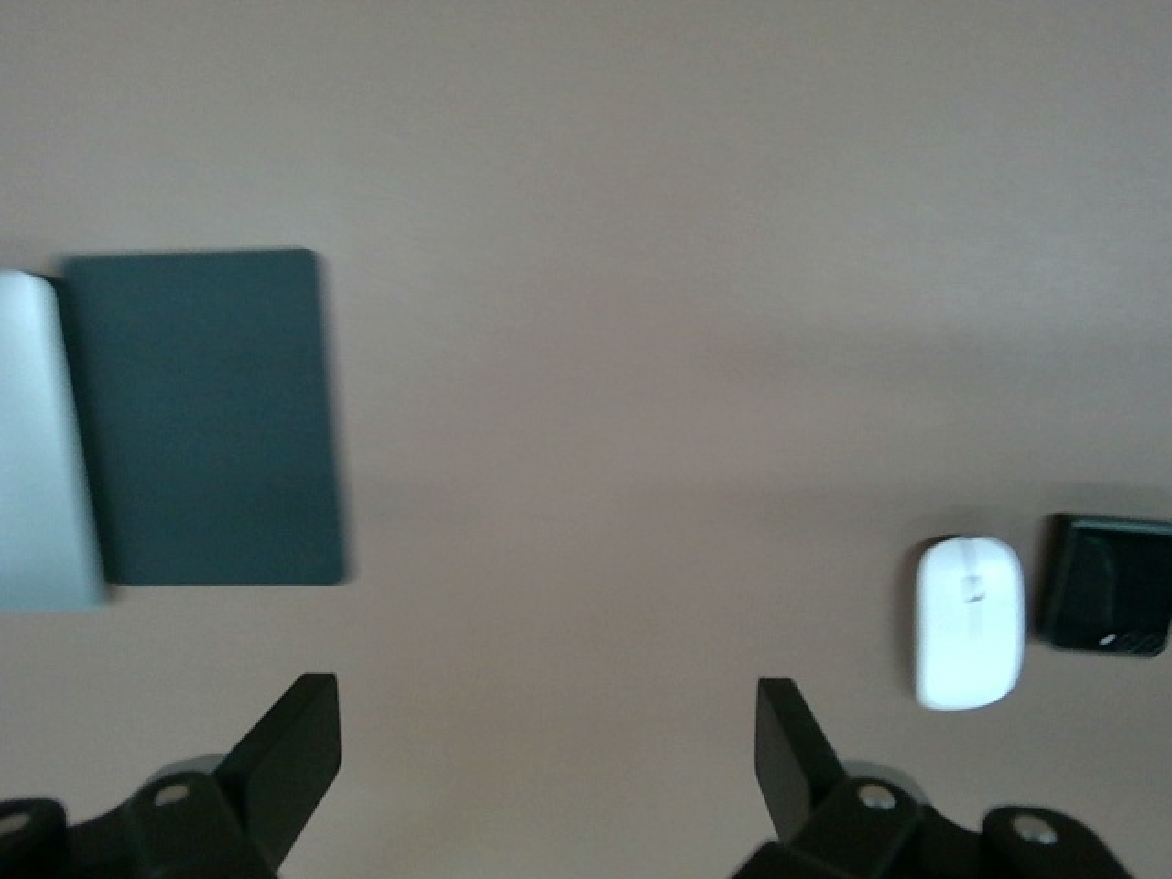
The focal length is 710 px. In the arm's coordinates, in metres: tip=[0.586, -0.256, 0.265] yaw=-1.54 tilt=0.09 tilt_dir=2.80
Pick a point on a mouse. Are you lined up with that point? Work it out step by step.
Mouse: at (971, 590)
Spot straight below the gripper: (589, 473)
Offset right in the image ≈ 0.226 m
Offset up in the image ≈ -0.071 m
Image right, in the arm's axes = (cos(yaw), sin(yaw)) = (cos(-1.54), sin(-1.54)) = (0.031, -1.000)
Image up, in the arm's axes = (-sin(yaw), cos(yaw)) = (1.000, 0.031)
Move = offset right · image right + offset up · image up = 0.226 · (0.031, -1.000) + (-0.071) · (1.000, 0.031) = (-0.064, -0.228) m
New position = tip + move = (0.586, -0.256) + (-0.064, -0.228) = (0.522, -0.484) m
Distance to move = √((-0.064)² + (-0.228)²) = 0.237 m
Lined up (within 0.02 m)? 0.237 ≥ 0.02, so no
